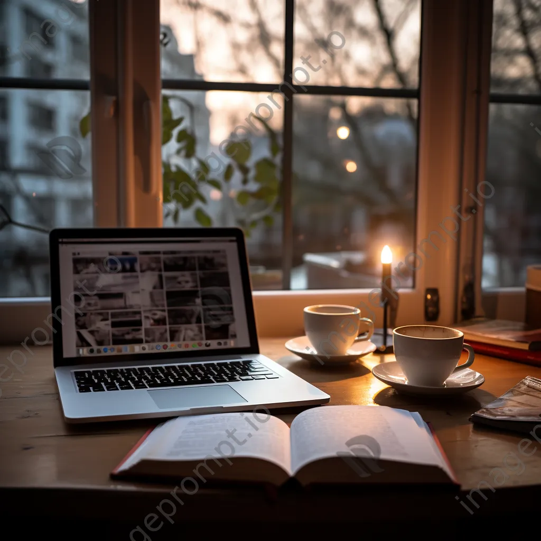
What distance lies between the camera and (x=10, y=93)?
52.2 inches

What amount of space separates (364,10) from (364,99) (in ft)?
0.80

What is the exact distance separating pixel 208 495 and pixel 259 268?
0.96m

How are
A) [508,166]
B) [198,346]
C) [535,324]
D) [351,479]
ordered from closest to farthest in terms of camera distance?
1. [351,479]
2. [198,346]
3. [535,324]
4. [508,166]

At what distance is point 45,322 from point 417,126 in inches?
43.6

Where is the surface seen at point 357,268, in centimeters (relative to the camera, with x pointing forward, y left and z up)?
(157, -25, 1)

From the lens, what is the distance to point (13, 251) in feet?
4.49

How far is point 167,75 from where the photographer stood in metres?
1.41

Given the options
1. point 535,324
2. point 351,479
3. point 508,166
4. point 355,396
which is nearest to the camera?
point 351,479

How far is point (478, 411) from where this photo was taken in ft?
2.64

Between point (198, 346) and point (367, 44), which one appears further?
point (367, 44)

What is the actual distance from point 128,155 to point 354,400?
0.80 metres

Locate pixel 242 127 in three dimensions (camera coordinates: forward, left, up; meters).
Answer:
(1.47, 0.07, 0.38)

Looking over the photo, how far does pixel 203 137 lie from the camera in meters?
1.45

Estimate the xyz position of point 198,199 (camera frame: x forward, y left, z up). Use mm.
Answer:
(1469, 193, 189)

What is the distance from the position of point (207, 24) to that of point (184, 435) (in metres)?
1.12

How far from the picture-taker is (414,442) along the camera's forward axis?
2.18ft

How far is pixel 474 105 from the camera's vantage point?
1.47m

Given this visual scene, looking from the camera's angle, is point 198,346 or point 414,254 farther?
point 414,254

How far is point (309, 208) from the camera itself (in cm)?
151

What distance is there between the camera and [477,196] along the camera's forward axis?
1.50 meters

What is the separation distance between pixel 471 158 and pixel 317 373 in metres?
0.79

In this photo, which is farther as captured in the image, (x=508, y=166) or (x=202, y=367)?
(x=508, y=166)
